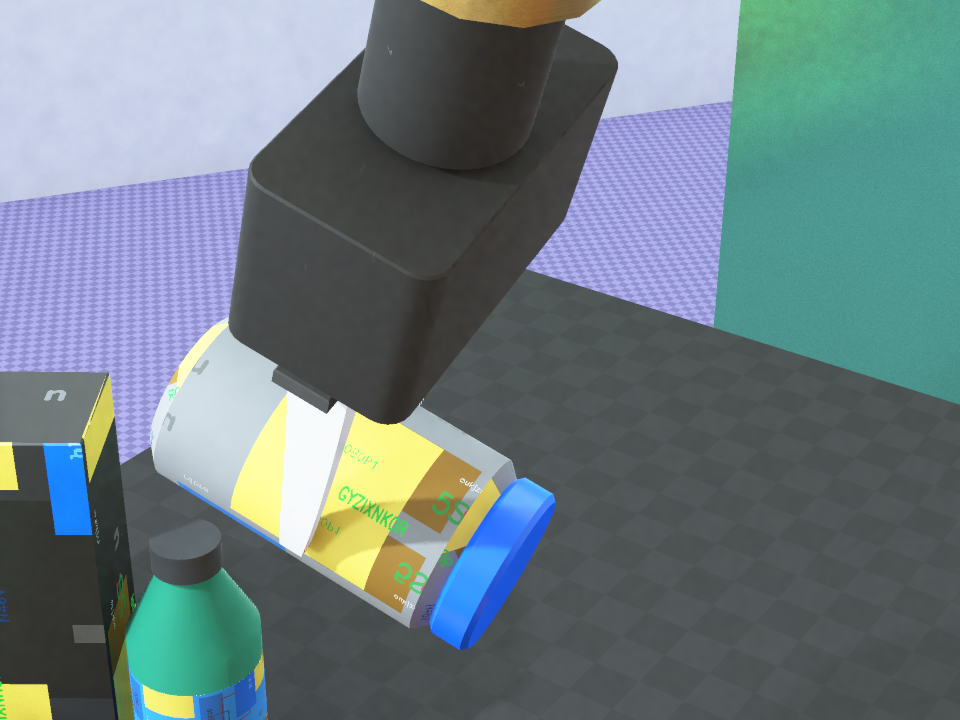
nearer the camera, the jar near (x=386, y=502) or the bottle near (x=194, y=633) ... the jar
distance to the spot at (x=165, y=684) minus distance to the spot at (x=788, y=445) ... -0.346 metres
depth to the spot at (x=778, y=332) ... 1.862 metres
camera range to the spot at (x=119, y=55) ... 3.279 metres
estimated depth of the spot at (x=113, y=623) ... 0.748 metres
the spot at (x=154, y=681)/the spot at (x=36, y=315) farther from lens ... the spot at (x=36, y=315)
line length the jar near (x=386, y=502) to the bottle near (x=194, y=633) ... 0.199 metres
